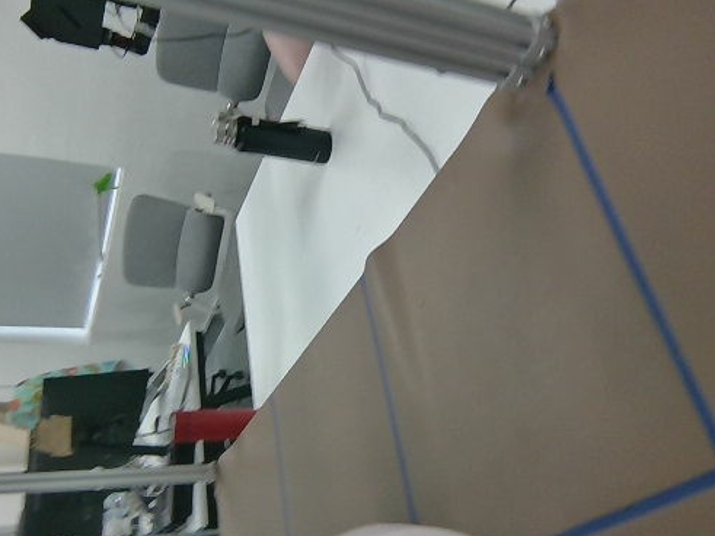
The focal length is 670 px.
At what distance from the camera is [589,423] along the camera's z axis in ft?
1.783

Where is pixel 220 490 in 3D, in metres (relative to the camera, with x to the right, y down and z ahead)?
(-0.303, 0.492, 1.488)

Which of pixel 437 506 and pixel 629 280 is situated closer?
pixel 629 280

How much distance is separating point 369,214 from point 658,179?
0.693 metres

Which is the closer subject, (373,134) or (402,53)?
(402,53)

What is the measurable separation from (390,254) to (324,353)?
0.244 metres

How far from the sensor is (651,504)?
484mm

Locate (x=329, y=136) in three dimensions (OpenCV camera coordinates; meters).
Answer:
(-0.054, -0.259, 1.325)

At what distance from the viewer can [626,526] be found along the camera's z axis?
502 mm

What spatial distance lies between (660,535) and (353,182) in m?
0.859

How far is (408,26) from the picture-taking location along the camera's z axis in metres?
0.549

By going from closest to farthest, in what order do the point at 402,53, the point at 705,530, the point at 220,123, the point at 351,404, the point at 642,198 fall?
1. the point at 705,530
2. the point at 642,198
3. the point at 402,53
4. the point at 351,404
5. the point at 220,123

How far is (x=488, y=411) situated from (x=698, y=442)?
23.1cm

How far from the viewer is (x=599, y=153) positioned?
0.552m

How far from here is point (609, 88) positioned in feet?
1.793

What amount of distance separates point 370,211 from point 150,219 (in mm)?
2147

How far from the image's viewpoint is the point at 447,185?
0.750 metres

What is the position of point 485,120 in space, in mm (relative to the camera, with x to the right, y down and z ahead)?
(132, -152, 693)

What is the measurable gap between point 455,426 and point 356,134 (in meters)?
0.672

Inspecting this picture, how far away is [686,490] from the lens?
1.507 ft

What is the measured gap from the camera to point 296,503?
1086mm

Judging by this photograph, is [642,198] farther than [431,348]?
No

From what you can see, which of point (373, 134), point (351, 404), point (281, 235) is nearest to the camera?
point (351, 404)
